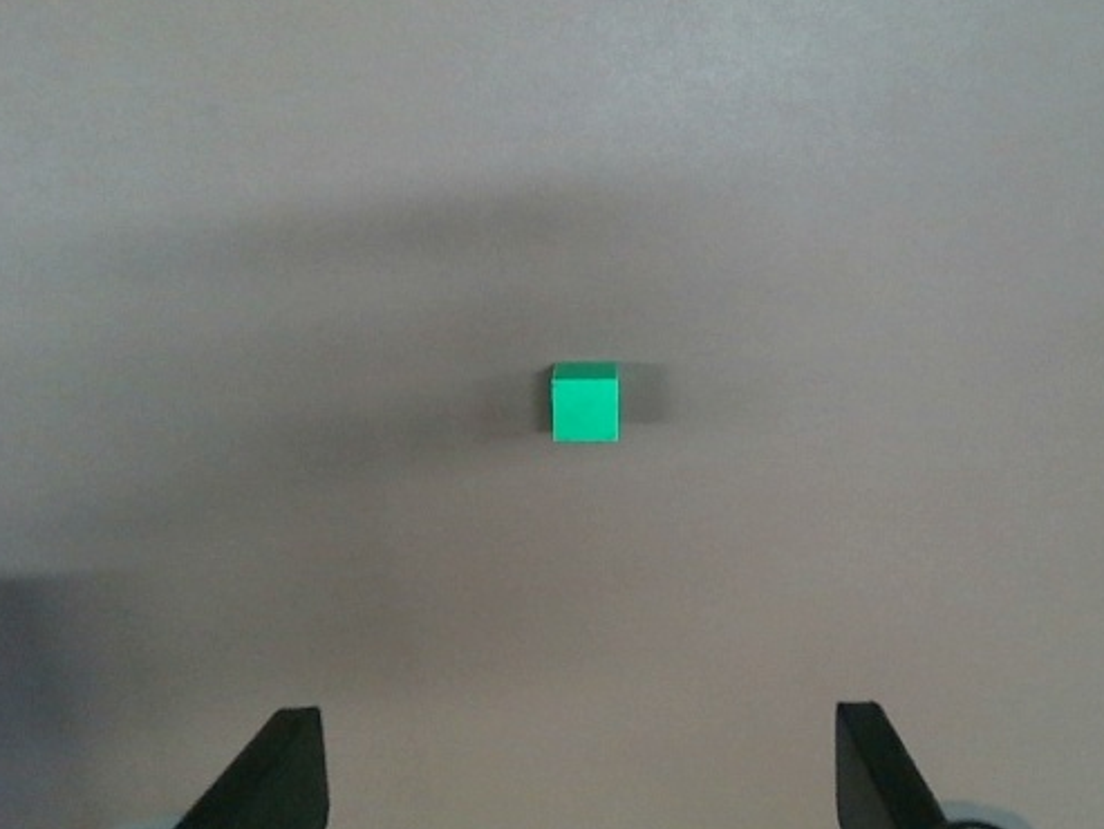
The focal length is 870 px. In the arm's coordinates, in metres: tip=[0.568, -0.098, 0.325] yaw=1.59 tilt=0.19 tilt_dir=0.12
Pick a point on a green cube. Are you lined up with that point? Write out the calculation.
Green cube: at (585, 386)
Where the gripper would land: (601, 330)
Offset right in the image ≈ -0.008 m
Offset up in the image ≈ -0.023 m
Image right, in the arm's axes = (cos(yaw), sin(yaw)) = (cos(1.59), sin(1.59)) = (-0.019, 1.000)
Image up, in the arm's axes = (-sin(yaw), cos(yaw)) = (-1.000, -0.019)
Move = offset right · image right + offset up · image up = -0.008 · (-0.019, 1.000) + (-0.023) · (-1.000, -0.019) = (0.023, -0.008) m
Goal = tip + move = (0.568, -0.098) + (0.023, -0.008) = (0.591, -0.106) m
Length of the move = √(0.023² + (-0.008)²) = 0.024 m
Lined up (within 0.02 m)? 0.024 ≥ 0.02, so no
